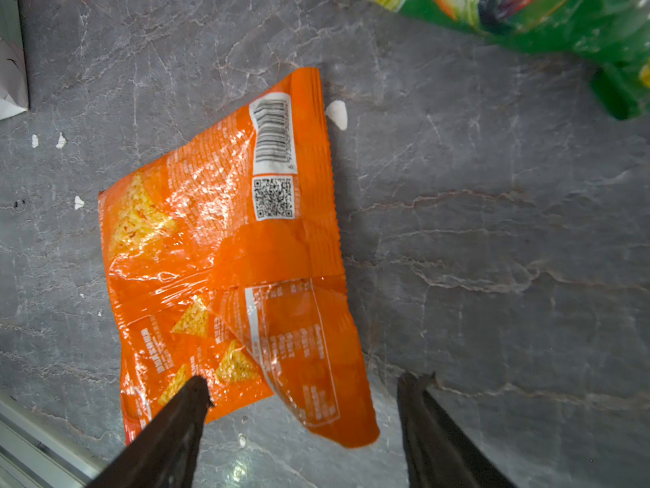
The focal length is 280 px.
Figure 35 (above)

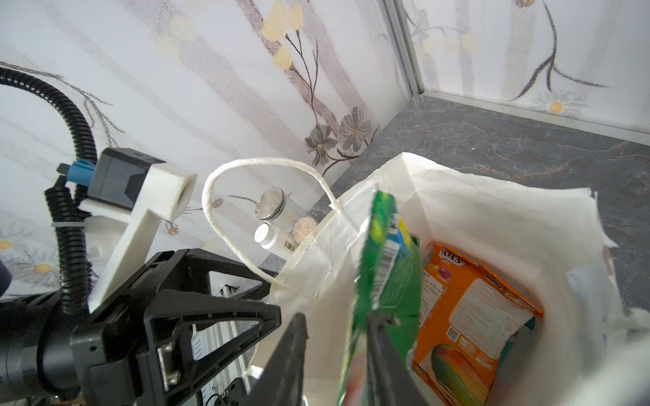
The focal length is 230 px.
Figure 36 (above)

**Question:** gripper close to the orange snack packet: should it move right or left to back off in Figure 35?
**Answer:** right

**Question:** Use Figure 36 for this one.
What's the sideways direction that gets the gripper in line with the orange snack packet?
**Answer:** right

